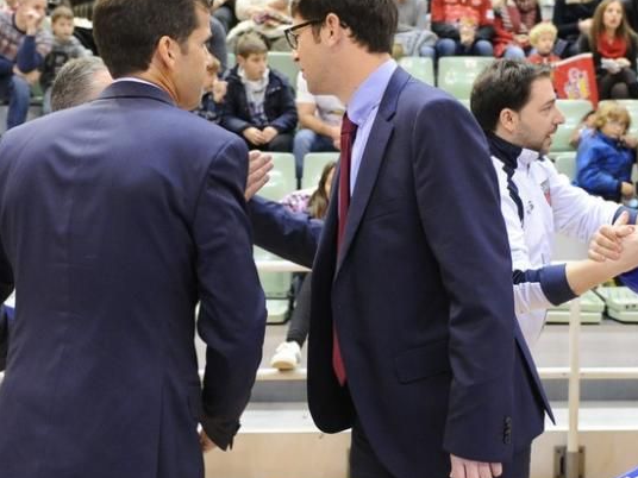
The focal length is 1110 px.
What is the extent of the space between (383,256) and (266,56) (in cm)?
482

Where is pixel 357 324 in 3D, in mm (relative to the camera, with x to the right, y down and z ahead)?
(69, 151, 1986)

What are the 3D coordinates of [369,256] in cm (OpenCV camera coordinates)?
(9, 3, 196)

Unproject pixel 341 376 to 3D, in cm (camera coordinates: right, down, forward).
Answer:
(4, 26, 212)

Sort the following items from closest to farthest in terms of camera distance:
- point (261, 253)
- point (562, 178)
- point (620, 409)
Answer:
1. point (562, 178)
2. point (620, 409)
3. point (261, 253)

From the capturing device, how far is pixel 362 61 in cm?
203

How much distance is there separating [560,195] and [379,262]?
1198 millimetres

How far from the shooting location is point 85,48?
7331mm

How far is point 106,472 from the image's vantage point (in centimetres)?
178

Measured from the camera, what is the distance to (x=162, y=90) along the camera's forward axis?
1.92m

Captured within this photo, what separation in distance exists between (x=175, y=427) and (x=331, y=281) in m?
0.43

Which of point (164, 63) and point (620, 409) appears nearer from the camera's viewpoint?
point (164, 63)

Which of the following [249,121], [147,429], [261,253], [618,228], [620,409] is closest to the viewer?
[147,429]

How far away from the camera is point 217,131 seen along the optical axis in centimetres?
186

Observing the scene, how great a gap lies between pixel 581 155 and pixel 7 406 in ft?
15.2

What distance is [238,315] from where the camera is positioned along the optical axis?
1854mm

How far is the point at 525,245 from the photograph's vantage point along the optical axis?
9.16ft

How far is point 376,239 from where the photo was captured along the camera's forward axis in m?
1.95

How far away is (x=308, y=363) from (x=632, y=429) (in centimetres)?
245

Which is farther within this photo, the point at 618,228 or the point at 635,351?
the point at 635,351

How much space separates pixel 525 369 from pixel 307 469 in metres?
2.33

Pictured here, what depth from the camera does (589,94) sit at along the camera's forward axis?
7.04m

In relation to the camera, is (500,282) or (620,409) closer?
(500,282)
